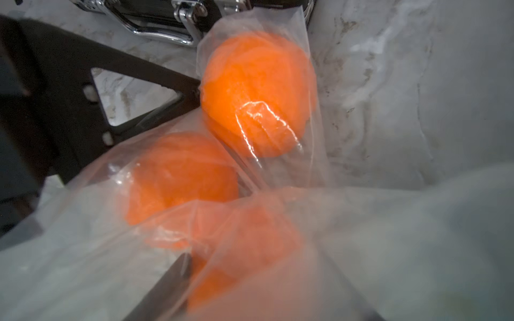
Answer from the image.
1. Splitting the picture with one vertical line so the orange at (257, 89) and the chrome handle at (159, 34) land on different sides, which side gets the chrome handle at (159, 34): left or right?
Left
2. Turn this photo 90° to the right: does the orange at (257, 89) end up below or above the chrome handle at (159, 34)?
Below
